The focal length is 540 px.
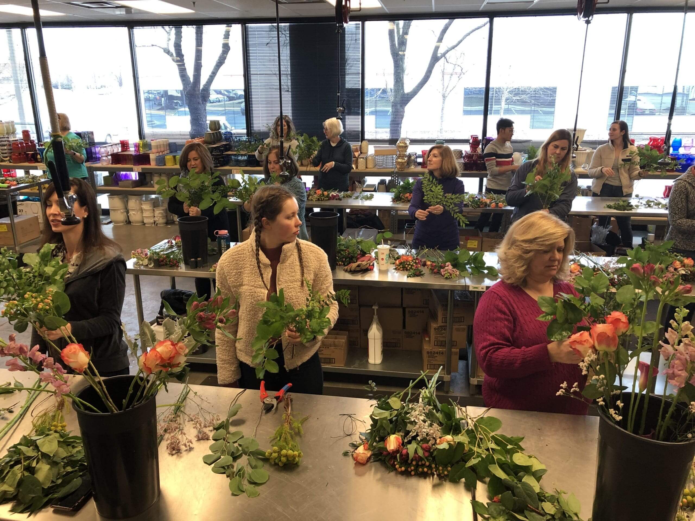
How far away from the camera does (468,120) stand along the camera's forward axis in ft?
26.4

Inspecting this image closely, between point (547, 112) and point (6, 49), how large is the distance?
859 cm

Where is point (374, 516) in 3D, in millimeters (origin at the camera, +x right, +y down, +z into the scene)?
(67, 640, 1351)

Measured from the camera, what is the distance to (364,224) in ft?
22.3

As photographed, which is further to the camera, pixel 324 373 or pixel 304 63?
pixel 304 63

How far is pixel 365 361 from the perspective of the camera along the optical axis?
12.6ft

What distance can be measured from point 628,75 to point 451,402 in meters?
7.46

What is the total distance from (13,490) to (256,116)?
7802mm

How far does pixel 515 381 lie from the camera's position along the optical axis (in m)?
1.95

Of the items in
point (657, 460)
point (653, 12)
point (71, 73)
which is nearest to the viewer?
point (657, 460)

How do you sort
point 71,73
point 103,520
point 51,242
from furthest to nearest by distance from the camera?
point 71,73 > point 51,242 > point 103,520

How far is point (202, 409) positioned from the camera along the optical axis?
178cm

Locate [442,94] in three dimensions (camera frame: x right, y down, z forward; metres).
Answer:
(1.40, -2.46, 7.97)

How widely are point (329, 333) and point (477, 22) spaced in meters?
5.69

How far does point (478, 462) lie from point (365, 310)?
2564 millimetres

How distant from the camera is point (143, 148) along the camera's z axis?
26.4ft

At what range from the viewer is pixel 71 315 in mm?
2344

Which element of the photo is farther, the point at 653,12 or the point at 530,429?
the point at 653,12

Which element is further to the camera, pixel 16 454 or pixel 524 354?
pixel 524 354

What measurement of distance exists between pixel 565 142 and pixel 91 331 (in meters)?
3.34

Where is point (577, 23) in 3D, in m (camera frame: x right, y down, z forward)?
(3.17, -3.28, 7.47)

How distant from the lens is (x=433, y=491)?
1425 millimetres

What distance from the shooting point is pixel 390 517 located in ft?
4.42
